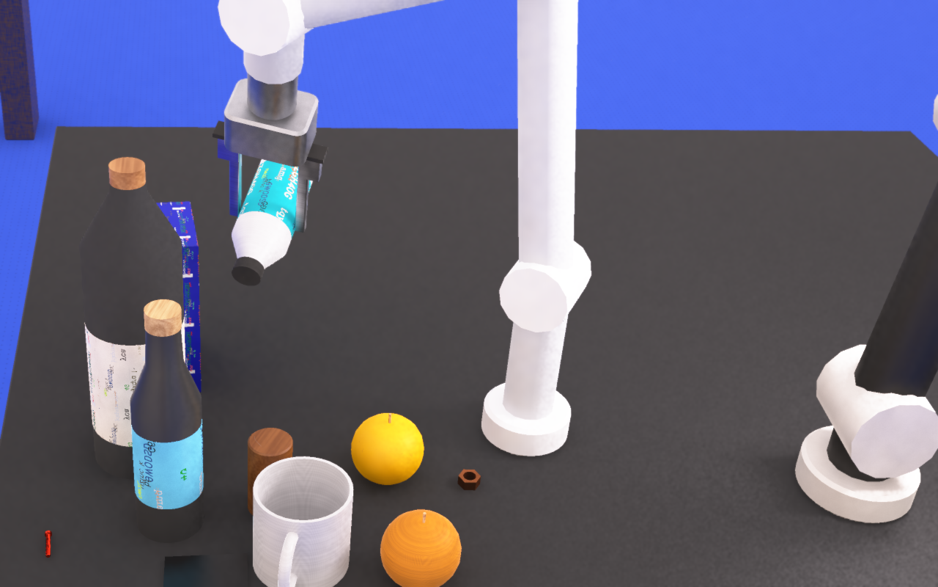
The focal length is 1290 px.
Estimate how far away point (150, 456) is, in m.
1.108
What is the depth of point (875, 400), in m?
1.219
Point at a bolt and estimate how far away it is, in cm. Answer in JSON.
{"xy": [47, 536], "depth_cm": 114.6}
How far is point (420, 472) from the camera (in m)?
1.274
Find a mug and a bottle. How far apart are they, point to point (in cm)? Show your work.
Mug: at (302, 541), depth ≈ 108.8 cm
Bottle: at (166, 433), depth ≈ 109.4 cm
Gap across the image ≈ 14.7 cm
Depth gap = 109.4 - 108.8 = 0.6 cm
Distance = sqrt(gap across the image^2 + depth gap^2) = sqrt(14.7^2 + 0.6^2) = 14.7 cm
